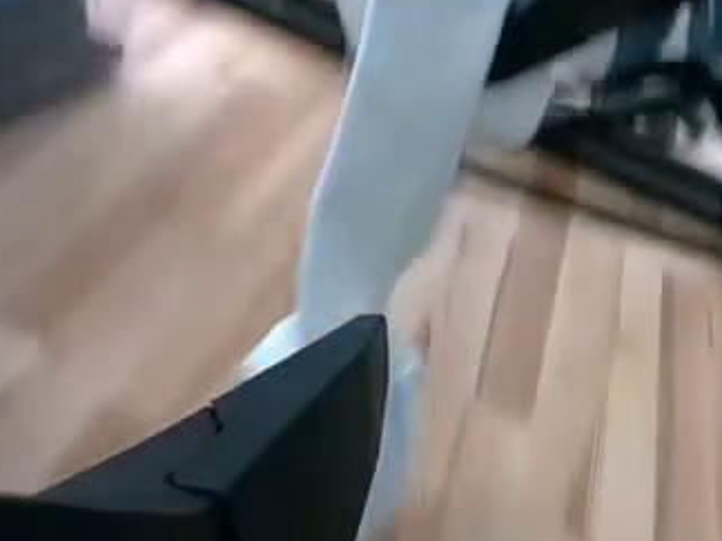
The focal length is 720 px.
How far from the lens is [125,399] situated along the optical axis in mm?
413

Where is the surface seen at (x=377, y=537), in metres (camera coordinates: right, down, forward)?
(0.010, 0.138, 0.384)

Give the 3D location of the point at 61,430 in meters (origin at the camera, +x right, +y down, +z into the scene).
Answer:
(-0.143, 0.078, 0.393)

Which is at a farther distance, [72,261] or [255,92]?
[255,92]

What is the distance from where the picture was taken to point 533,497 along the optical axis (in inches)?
16.69

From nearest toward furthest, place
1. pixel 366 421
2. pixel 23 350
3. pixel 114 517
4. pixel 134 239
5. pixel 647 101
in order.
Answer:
pixel 114 517, pixel 366 421, pixel 23 350, pixel 134 239, pixel 647 101

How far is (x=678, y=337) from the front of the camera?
0.555 meters

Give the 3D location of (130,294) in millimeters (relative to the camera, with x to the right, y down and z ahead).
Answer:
(-131, 14, 459)

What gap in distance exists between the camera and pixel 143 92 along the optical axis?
23.33 inches

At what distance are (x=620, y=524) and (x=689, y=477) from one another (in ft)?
0.248

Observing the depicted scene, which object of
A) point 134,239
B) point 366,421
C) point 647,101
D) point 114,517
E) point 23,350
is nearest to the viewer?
point 114,517

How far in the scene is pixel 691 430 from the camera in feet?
1.605

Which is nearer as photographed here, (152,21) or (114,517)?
(114,517)

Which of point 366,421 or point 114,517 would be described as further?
point 366,421

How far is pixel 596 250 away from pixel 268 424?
0.575m

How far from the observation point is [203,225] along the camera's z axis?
1.675 feet

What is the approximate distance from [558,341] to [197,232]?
26.1cm

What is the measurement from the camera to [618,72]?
616mm

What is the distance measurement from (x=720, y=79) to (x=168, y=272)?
0.472 meters

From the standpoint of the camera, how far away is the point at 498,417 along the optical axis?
458mm

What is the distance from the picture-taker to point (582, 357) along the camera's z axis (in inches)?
20.17

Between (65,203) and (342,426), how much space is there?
0.450m

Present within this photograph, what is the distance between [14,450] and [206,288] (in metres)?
0.137
